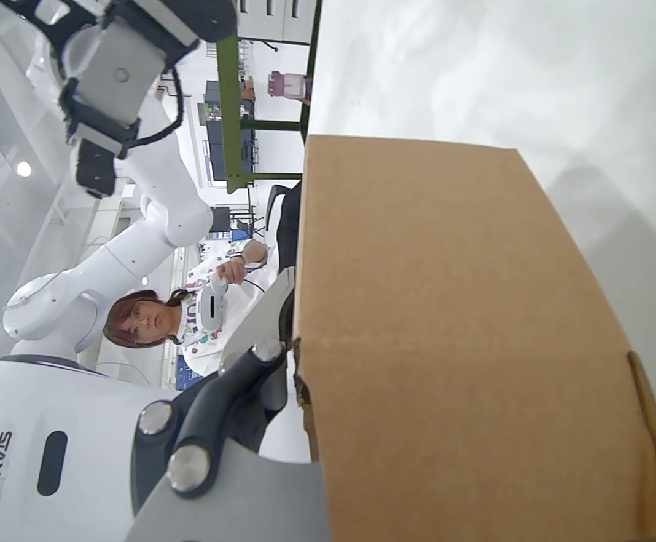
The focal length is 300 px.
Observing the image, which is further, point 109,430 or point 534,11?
point 109,430

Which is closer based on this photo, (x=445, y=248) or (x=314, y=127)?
(x=445, y=248)

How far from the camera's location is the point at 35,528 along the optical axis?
10.45 inches

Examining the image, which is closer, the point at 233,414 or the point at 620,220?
the point at 233,414

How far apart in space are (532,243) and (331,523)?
81 mm

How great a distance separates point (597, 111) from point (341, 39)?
0.353 metres

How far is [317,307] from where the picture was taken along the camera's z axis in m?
0.064

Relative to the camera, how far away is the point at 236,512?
5.1 cm

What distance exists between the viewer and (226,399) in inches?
2.75

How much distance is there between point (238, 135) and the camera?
814mm

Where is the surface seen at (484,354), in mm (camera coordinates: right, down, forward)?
(32, 17, 60)

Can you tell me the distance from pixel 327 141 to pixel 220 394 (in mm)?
86

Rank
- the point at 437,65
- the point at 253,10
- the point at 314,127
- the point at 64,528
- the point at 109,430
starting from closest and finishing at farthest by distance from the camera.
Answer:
the point at 437,65, the point at 64,528, the point at 109,430, the point at 314,127, the point at 253,10

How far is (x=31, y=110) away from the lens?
12.619 feet

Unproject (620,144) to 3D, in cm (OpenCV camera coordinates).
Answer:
(11.6, -5.0, 11.0)

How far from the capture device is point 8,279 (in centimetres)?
362.9

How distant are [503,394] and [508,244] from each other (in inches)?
1.62

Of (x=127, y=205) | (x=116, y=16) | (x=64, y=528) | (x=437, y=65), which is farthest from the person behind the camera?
(x=127, y=205)

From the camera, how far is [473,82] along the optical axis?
0.177 metres

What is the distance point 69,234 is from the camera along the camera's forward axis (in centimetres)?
465.4

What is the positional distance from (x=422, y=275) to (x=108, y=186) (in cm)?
18.2

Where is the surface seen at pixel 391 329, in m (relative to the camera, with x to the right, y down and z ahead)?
(0.013, 0.012, 0.062)

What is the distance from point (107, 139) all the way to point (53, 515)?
41.1 centimetres
